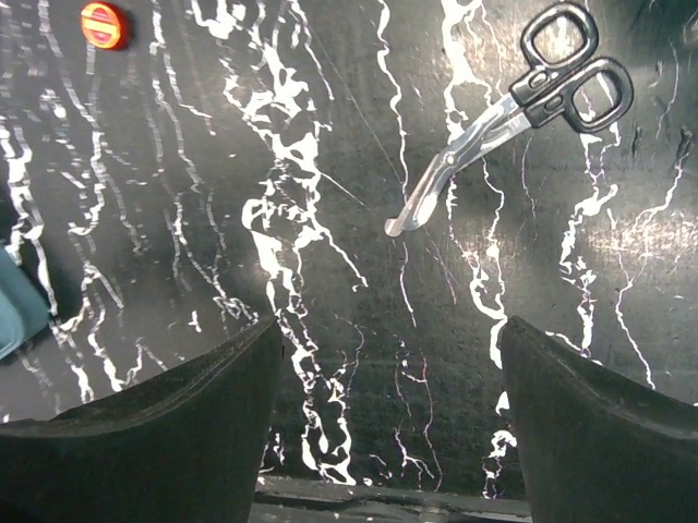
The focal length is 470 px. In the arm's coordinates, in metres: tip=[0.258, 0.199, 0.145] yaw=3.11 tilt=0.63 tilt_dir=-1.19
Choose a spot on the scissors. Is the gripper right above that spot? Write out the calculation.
Scissors: at (536, 100)
Going straight down, the gripper lands at: (455, 234)
Gap right in the image ≈ 0.039 m
Gap up in the image ≈ 0.072 m
Image right, in the arm's axes = (cos(yaw), sin(yaw)) = (cos(3.11), sin(3.11)) = (-1.000, 0.032)
Image up, in the arm's axes = (-sin(yaw), cos(yaw)) = (-0.032, -1.000)
Move = gap right * image right + gap up * image up = 0.039 * (-1.000, 0.032) + 0.072 * (-0.032, -1.000) = (-0.041, -0.071) m
Goal = tip + move = (0.258, 0.199) + (-0.041, -0.071) = (0.217, 0.128) m
Distance to move = sqrt((-0.041)^2 + (-0.071)^2) = 0.082 m
Lined up (within 0.02 m)? 0.082 >= 0.02, so no
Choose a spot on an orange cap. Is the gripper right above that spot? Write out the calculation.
Orange cap: at (101, 27)
Going straight down, the gripper lands at: (455, 234)
Gap right in the image ≈ -0.207 m
Gap up in the image ≈ 0.117 m
Image right, in the arm's axes = (cos(yaw), sin(yaw)) = (cos(3.11), sin(3.11)) = (-1.000, 0.032)
Image up, in the arm's axes = (-sin(yaw), cos(yaw)) = (-0.032, -1.000)
Move = gap right * image right + gap up * image up = -0.207 * (-1.000, 0.032) + 0.117 * (-0.032, -1.000) = (0.203, -0.124) m
Goal = tip + move = (0.258, 0.199) + (0.203, -0.124) = (0.461, 0.075) m
Distance to move = sqrt(0.203^2 + (-0.124)^2) = 0.238 m
Lined up (within 0.02 m)? 0.238 >= 0.02, so no
